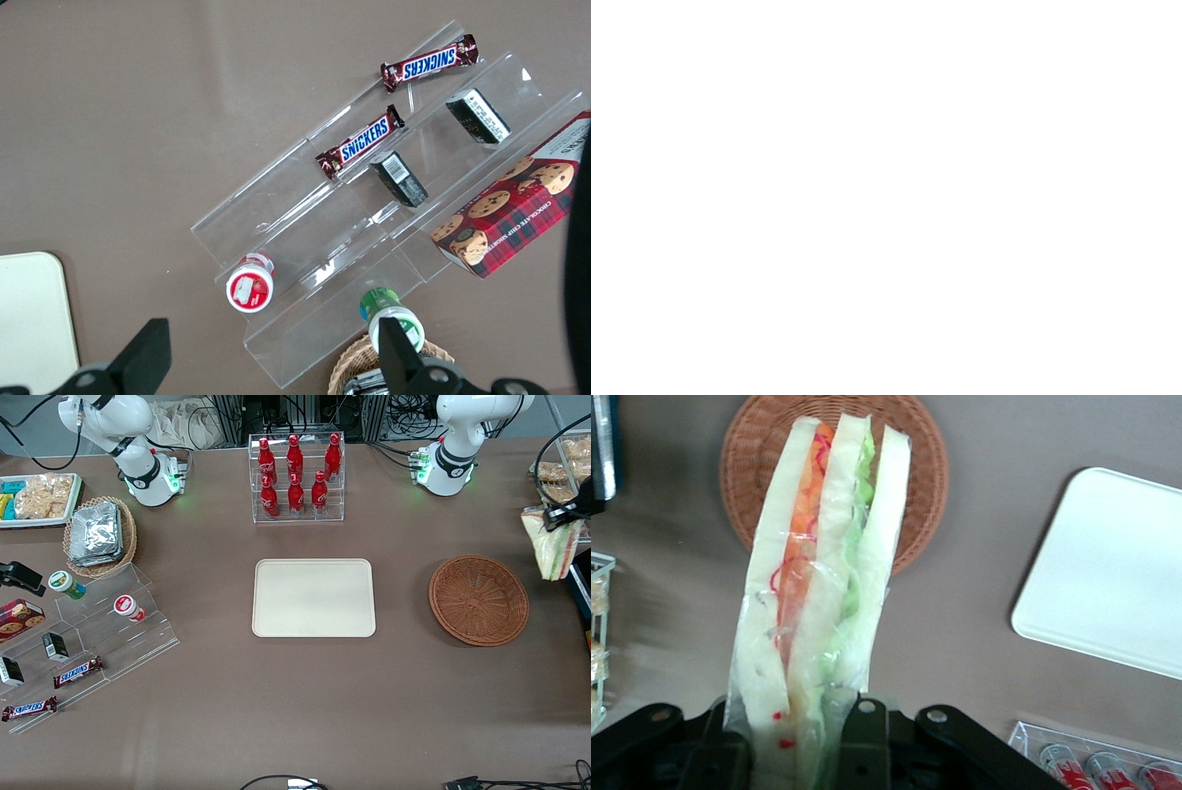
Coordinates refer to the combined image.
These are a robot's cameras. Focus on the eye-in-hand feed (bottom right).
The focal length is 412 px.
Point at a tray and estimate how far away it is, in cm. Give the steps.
Location: (1108, 578)
Edge pixels: (1094, 655), (1141, 479)
Span in the image = √((1141 − 1094)² + (655 − 479)²) = 182 px
Physical span ≈ 27.0 cm
Depth = focal length × physical span / span in the image = 412 × 27.0 / 182 = 61.1 cm
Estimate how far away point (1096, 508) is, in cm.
56.1
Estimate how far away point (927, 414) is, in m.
0.493
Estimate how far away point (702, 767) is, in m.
0.086
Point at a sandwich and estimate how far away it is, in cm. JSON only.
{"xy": [821, 599], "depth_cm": 12.3}
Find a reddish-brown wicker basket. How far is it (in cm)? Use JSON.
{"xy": [757, 449], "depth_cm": 56.1}
